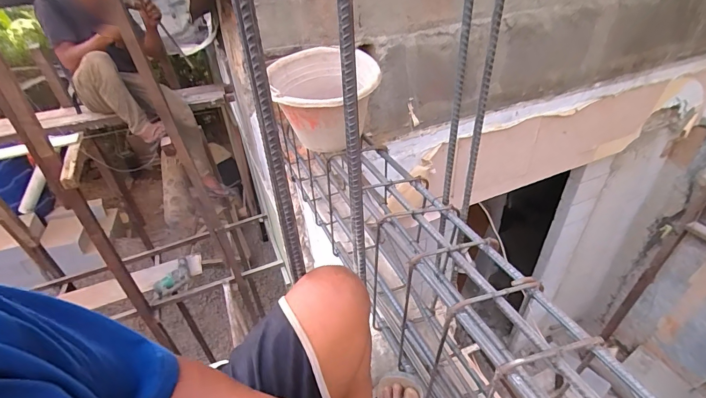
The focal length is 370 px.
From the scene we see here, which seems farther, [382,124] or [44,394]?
[382,124]

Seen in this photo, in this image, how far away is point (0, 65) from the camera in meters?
1.52

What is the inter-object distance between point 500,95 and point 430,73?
423mm

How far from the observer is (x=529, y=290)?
20.18 inches

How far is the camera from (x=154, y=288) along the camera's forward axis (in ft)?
8.04

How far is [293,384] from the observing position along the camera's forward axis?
45.2 cm

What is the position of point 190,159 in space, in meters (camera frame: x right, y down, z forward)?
(-0.857, -0.208, 1.924)

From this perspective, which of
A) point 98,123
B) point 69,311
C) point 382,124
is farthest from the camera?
point 98,123

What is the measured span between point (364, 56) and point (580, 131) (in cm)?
171.1

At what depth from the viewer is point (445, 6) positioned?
1.31 metres

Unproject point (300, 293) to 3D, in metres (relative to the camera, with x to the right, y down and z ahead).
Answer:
(-0.072, 0.130, 0.504)

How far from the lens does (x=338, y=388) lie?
1.678 feet

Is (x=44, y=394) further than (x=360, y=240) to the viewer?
No

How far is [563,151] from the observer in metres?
2.03

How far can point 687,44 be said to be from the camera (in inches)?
74.15

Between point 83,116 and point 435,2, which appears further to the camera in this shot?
point 83,116

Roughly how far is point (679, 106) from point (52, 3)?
342.0 cm

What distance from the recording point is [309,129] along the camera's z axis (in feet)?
2.61

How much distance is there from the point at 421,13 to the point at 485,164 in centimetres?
85.9

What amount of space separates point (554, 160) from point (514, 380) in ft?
6.35

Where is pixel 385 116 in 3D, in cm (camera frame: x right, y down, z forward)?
(13.5, -34.8, 154.2)

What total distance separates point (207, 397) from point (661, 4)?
231.6cm

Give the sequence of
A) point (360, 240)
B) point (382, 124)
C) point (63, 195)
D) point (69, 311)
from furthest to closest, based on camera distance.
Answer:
point (63, 195), point (382, 124), point (360, 240), point (69, 311)
